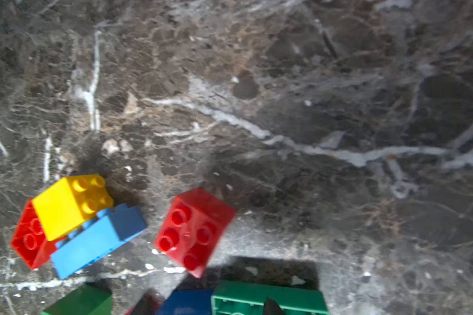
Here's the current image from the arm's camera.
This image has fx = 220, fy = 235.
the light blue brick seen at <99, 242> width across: 0.9 inches
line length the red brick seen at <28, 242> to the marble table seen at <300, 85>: 9.3 inches
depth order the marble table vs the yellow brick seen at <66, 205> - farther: The yellow brick
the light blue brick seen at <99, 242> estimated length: 2.8 inches
